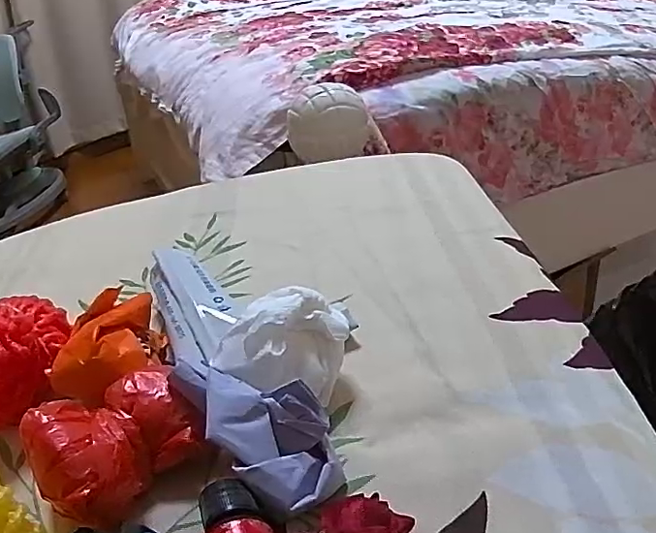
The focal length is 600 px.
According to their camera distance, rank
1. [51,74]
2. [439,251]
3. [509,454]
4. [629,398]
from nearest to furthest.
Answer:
[509,454] → [629,398] → [439,251] → [51,74]

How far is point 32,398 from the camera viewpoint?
237 mm

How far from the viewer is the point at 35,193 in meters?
2.307

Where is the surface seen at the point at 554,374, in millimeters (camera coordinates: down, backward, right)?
(44, -235, 95)

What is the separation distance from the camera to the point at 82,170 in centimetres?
266.2

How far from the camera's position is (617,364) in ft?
1.188

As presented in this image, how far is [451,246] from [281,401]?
0.170 metres

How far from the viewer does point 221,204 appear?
42.0cm

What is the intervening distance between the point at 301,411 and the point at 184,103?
85.6 centimetres

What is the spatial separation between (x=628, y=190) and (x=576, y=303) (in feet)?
0.882

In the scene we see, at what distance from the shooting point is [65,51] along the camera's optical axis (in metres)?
2.535

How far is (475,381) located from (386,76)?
0.577 metres

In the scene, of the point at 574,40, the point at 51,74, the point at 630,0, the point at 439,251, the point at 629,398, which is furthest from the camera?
the point at 51,74

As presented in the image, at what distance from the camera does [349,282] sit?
0.310 meters

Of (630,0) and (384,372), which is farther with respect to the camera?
(630,0)

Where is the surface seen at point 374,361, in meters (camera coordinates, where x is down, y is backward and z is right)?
(0.041, -0.253, 0.020)

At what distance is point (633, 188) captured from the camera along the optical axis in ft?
3.226

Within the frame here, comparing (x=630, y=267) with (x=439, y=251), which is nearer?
(x=439, y=251)

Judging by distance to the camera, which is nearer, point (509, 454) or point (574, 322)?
point (509, 454)

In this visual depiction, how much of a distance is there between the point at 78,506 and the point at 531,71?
81.0cm

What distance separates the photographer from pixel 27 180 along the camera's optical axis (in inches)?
93.85

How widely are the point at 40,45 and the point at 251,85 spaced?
227.9cm

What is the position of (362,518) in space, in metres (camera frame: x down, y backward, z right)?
(0.075, -0.168, 0.009)
